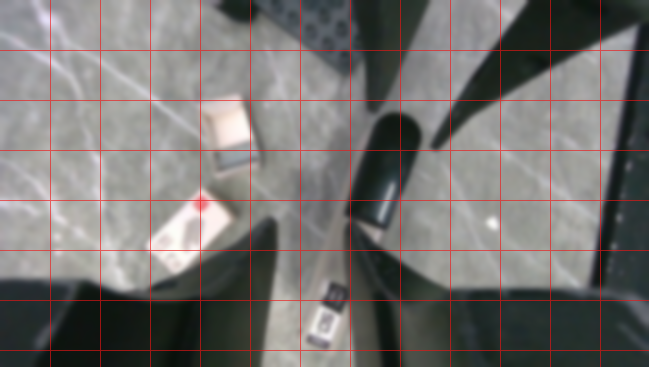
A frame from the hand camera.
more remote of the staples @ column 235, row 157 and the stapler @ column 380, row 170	the staples
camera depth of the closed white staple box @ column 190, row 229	21.4 cm
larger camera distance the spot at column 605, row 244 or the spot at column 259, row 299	the spot at column 605, row 244
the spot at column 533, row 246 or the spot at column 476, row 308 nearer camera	the spot at column 476, row 308
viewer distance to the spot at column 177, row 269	21.1 cm
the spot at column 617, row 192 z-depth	23.3 cm
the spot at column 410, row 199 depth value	23.3 cm
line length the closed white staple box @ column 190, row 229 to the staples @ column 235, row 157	5.8 cm
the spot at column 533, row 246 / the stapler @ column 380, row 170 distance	13.7 cm
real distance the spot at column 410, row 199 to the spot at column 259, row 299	15.3 cm
